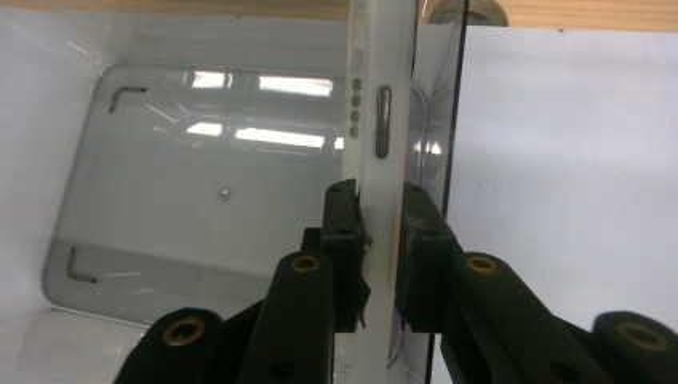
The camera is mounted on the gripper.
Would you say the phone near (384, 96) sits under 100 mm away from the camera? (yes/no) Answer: Yes.
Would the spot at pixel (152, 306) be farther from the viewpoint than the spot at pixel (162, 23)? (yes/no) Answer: No.
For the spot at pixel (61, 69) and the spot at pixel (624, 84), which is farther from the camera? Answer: The farther one is the spot at pixel (61, 69).
